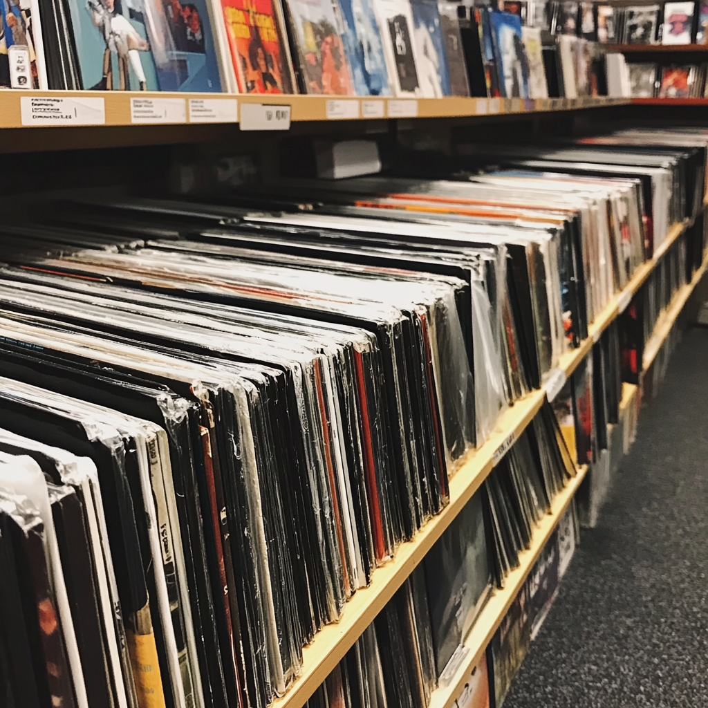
[request] How far is it from the blue album cover at 510,55 over to the point at 32,489 in m? Leave out the unit.
[reply] 2.80
[request] Need the camera-distance difference: the point at 461,484 minus the point at 133,426. In m, please. Leave out the unit.
[reply] 0.69
[request] Does the blue album cover at 510,55 lie beyond 2 m of the camera? Return a boolean.
[reply] true
[request] How far away does the point at 51,532 sit from the point where this was shot in m? Leave out the unit.
[reply] 1.73
[request] Say the depth of the point at 32,489. In m, please. Leave out the unit.
[reply] 1.73
